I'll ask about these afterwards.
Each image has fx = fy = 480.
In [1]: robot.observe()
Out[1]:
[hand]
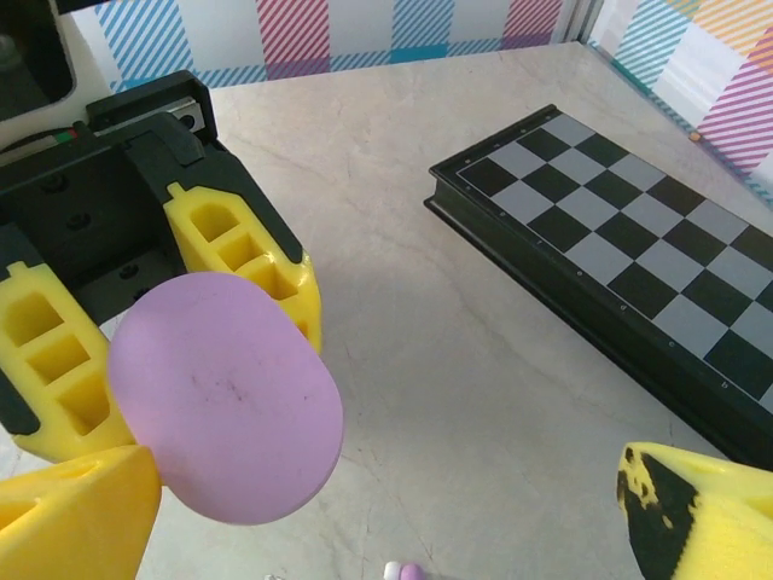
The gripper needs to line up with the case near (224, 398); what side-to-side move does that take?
Left by 3.4 cm

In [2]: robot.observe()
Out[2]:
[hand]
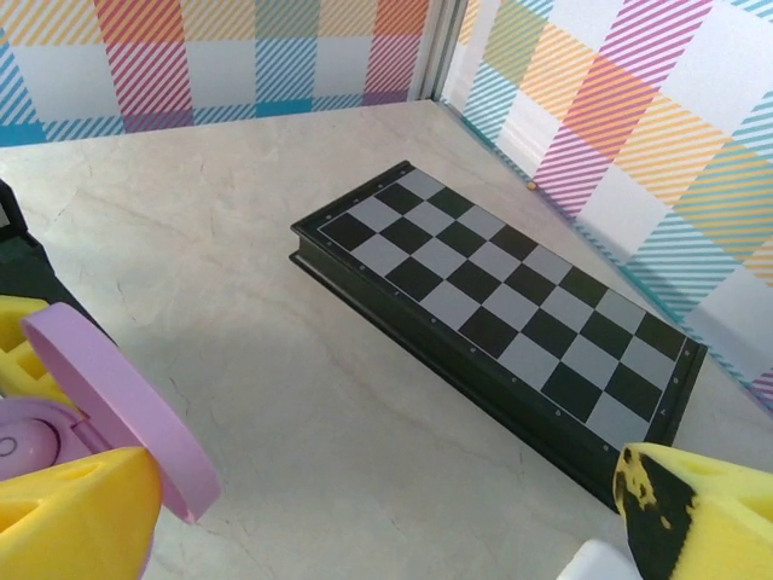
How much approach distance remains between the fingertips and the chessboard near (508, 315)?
29.4 cm

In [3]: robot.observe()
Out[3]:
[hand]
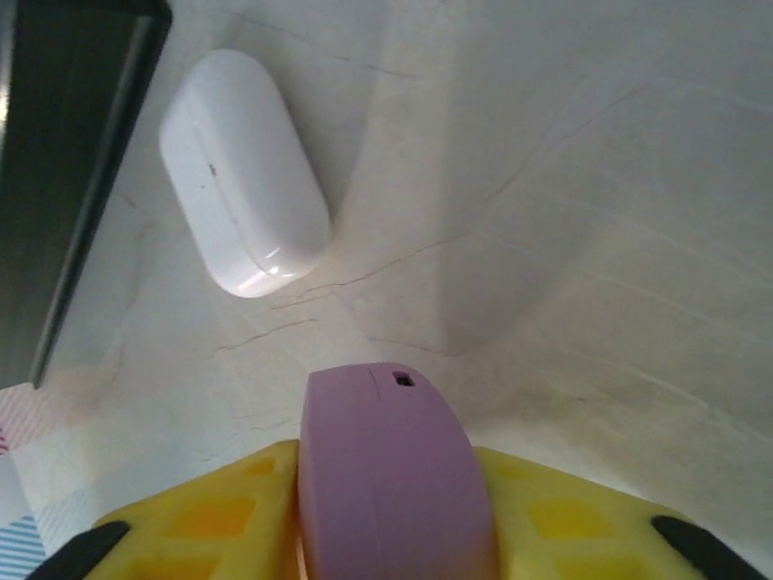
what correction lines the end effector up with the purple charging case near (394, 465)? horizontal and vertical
Right by 0.1 cm and up by 1.9 cm

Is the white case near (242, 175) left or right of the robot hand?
Left

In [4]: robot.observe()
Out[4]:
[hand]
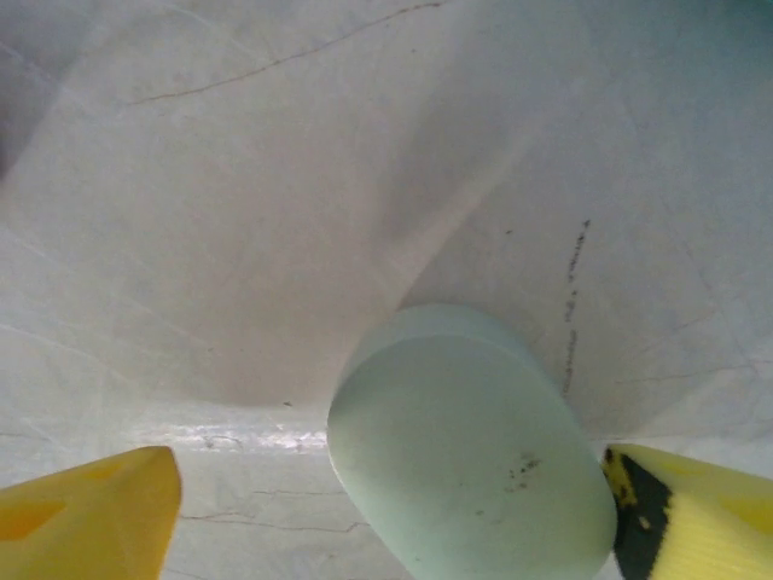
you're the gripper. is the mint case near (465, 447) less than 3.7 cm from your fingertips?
Yep

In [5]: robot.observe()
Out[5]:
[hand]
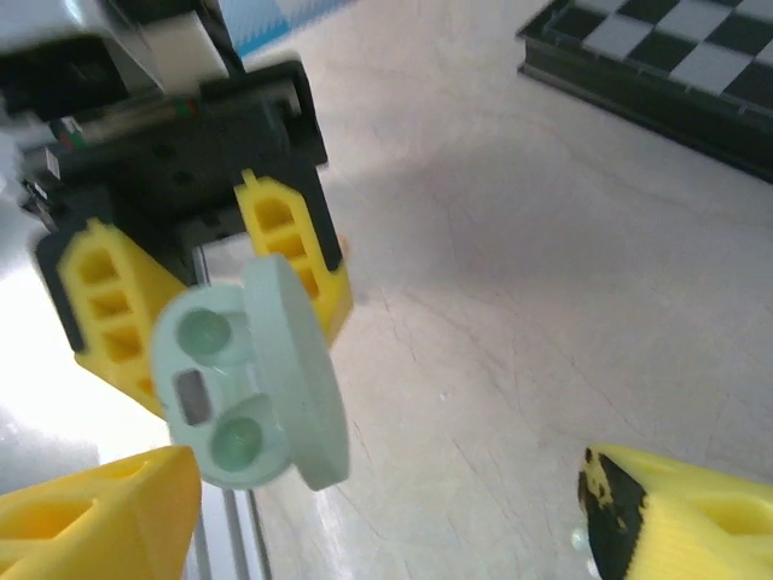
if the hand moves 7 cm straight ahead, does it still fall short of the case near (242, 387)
Nope

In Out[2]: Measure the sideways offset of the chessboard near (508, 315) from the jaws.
Right by 10.7 cm

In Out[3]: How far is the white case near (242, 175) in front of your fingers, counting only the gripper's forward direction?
4.2 cm

